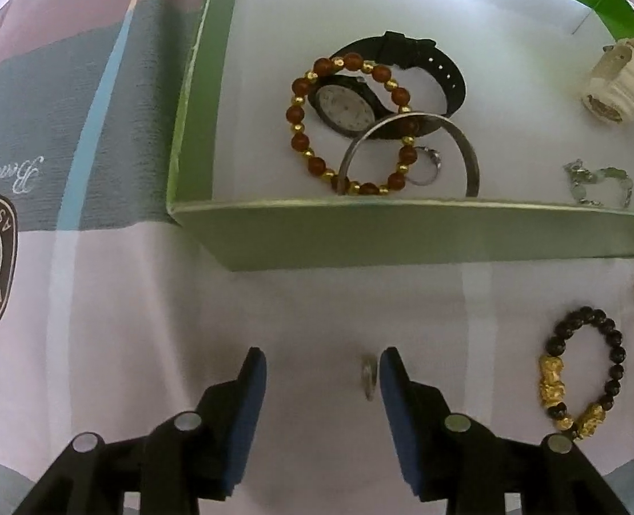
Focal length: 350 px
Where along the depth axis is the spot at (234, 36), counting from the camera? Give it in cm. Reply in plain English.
The range from the camera to the spot at (234, 36) is 17.2cm.

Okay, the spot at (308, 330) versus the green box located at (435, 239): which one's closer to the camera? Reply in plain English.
From the camera's viewpoint, the closer of the spot at (308, 330) and the green box located at (435, 239) is the green box located at (435, 239).

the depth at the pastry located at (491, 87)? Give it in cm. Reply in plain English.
I can't see the pastry here.

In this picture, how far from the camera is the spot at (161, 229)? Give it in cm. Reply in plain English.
Seen from the camera, the spot at (161, 229) lies at a depth of 13.3cm.

